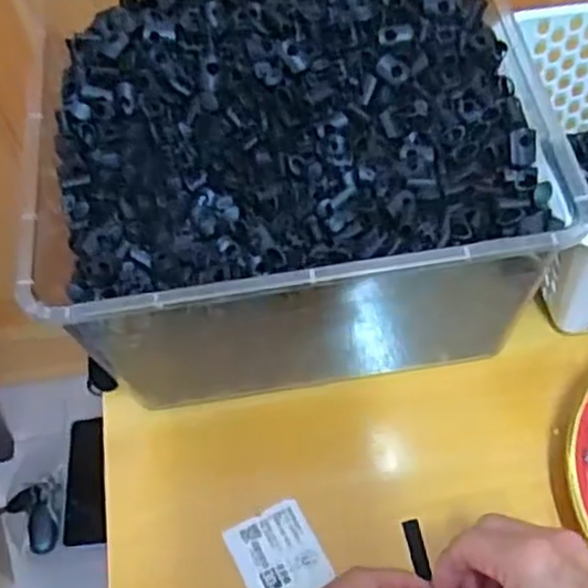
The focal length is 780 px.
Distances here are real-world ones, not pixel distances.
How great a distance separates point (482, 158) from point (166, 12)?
22.1 centimetres

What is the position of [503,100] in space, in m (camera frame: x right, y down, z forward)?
(0.123, -0.112, 0.467)

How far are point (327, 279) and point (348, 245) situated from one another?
0.045 metres

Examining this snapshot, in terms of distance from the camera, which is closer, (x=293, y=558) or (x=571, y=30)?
(x=293, y=558)

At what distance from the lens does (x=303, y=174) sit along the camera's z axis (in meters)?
0.498

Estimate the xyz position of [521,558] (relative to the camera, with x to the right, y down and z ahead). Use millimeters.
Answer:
(103, 119, 338)

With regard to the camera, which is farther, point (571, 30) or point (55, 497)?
point (55, 497)

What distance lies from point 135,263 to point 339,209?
0.407 ft

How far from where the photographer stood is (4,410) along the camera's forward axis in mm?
1098

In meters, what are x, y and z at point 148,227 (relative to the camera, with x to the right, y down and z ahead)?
(-0.088, -0.039, 0.484)

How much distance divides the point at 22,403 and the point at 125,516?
2.272 feet

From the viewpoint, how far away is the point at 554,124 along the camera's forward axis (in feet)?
1.433

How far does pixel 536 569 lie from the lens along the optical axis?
0.332m

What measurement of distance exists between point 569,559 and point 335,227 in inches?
8.46

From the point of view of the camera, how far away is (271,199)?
478 mm

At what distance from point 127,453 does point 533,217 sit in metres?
0.290

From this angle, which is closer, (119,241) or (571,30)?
(119,241)

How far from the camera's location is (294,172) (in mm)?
498

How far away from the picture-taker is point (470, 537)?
370mm

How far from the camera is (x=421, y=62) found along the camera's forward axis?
0.498 meters

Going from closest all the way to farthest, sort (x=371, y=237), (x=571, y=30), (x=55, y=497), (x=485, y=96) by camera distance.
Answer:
(x=371, y=237) < (x=485, y=96) < (x=571, y=30) < (x=55, y=497)

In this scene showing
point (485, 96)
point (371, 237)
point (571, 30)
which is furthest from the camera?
point (571, 30)

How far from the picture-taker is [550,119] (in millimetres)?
440
